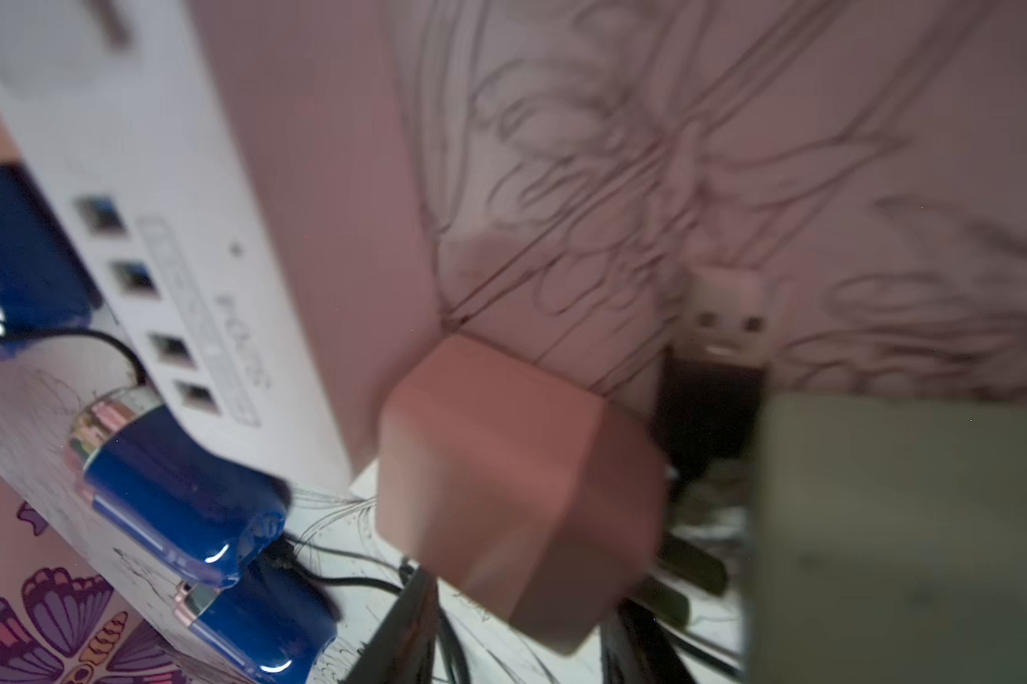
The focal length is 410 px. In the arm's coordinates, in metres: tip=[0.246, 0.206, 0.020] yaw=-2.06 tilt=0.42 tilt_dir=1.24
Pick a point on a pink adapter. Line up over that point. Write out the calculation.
Pink adapter: at (512, 489)
Where the gripper would land: (541, 536)
Error right in the picture ≈ 0.003 m
Error up in the picture ≈ 0.043 m
Picture right, in the arm's axes = (cos(yaw), sin(yaw)) = (cos(-2.06), sin(-2.06)) = (-0.470, -0.883)
Picture up, in the arm's axes = (-sin(yaw), cos(yaw)) = (0.883, -0.470)
Move = error right × picture right + error up × picture up = 0.003 × (-0.470, -0.883) + 0.043 × (0.883, -0.470) = (0.037, -0.023) m
Goal = tip + move = (0.246, 0.206) + (0.037, -0.023) = (0.283, 0.183) m
Length of the move = √(0.037² + (-0.023)²) = 0.044 m
Lined up already (within 0.02 m)? 0.044 ≥ 0.02, so no
